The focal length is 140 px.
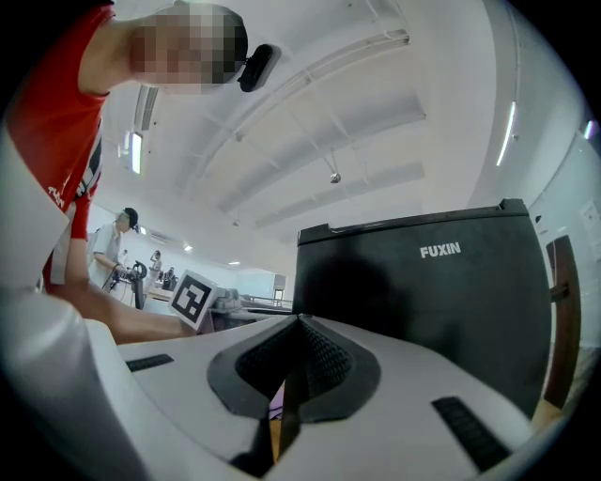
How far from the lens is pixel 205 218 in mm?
4349

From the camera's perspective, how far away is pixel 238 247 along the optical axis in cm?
563.0

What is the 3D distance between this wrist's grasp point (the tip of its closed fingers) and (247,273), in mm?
7315

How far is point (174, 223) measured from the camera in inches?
152.68

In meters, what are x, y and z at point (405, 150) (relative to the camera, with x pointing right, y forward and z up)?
(2.067, 2.151, 1.815)

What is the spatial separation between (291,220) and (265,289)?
3826 millimetres

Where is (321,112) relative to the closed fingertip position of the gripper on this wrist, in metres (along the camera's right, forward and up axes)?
(0.338, 1.673, 2.120)

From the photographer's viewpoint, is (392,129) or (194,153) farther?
(194,153)

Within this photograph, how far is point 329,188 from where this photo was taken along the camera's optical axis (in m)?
3.46

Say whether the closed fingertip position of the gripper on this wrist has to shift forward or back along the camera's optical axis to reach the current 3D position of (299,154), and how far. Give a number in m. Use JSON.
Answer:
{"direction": "forward", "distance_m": 2.484}

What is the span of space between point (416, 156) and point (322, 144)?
198.8 centimetres

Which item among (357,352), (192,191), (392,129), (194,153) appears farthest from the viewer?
(192,191)

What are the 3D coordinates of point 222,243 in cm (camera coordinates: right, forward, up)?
(-312.5, 522.9, -5.7)

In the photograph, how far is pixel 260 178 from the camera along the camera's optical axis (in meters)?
3.25

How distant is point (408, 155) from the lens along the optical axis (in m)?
2.22

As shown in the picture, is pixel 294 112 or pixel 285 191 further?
pixel 285 191

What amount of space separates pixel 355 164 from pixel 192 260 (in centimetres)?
690.7

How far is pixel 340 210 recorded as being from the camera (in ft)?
13.88

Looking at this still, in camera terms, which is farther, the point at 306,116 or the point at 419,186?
the point at 419,186

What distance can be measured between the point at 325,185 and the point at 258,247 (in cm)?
394.2

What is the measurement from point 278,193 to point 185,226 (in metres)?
3.52

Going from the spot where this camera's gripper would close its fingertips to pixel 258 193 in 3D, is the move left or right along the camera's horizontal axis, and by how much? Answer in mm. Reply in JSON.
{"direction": "left", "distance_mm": 1074}

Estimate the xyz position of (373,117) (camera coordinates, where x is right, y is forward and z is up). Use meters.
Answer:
(1.175, 1.717, 2.020)

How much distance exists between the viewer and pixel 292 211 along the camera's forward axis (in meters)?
4.47

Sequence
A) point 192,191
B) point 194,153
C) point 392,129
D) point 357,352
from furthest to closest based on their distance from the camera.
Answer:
point 192,191 → point 194,153 → point 392,129 → point 357,352

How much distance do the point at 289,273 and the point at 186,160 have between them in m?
6.29

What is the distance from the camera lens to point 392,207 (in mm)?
3712
